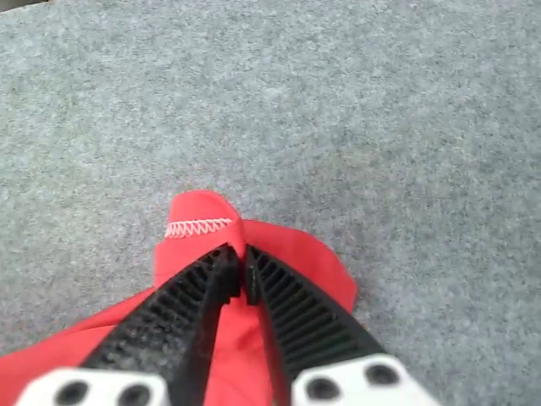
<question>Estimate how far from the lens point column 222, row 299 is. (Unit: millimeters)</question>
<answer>121 millimeters.</answer>
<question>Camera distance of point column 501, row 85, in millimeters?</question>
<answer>214 millimeters.</answer>
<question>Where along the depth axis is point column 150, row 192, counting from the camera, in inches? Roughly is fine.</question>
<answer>10 inches.</answer>
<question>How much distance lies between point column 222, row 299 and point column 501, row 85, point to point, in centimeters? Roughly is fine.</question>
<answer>20 centimeters.</answer>
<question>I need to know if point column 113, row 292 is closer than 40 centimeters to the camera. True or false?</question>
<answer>True.</answer>
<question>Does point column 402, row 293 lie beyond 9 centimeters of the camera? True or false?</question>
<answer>True.</answer>
